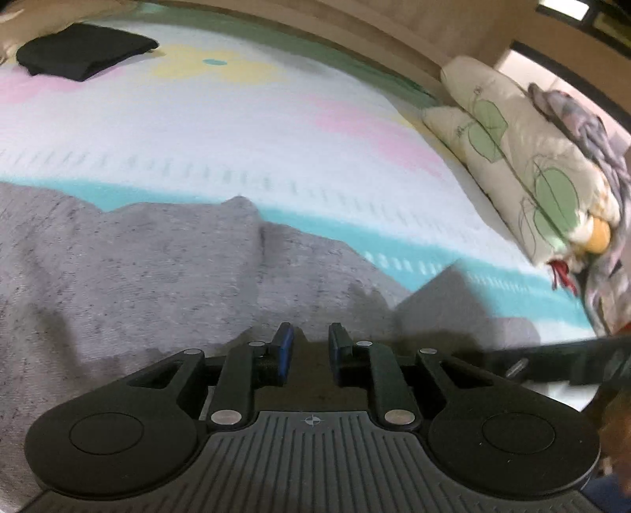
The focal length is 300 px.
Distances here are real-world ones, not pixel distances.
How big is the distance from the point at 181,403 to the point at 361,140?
45.5 centimetres

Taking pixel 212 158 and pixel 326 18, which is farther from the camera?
pixel 326 18

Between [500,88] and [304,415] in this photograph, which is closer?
[304,415]

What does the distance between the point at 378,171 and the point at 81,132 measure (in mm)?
370

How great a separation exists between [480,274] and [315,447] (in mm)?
363

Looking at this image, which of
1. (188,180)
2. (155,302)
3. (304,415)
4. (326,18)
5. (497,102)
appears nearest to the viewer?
(304,415)

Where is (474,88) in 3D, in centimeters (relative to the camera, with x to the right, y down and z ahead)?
(40.9, -44.4, 55.9)

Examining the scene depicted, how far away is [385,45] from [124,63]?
3.430ft

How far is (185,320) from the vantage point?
13.1cm

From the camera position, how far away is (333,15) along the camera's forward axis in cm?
83.0

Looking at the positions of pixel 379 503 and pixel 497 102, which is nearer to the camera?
pixel 379 503

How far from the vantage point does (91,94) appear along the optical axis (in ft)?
0.806

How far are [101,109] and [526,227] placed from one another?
0.724m

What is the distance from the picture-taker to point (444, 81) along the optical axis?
663 mm

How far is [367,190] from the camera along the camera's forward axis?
33.5 cm

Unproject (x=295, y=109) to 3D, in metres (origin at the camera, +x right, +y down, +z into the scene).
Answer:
(-0.026, -0.247, 0.419)

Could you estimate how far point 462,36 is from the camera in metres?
0.946

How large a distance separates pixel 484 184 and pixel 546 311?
0.331 metres

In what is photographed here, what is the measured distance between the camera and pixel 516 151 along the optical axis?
47.3 cm

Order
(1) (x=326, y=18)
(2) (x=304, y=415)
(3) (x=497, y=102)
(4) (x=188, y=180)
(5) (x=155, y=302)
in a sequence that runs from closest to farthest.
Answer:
(2) (x=304, y=415) → (5) (x=155, y=302) → (4) (x=188, y=180) → (3) (x=497, y=102) → (1) (x=326, y=18)

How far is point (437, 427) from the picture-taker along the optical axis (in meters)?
0.053

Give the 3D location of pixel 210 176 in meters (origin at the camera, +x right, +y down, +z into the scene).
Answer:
(-0.089, -0.078, 0.238)

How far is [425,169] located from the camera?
1.617 ft
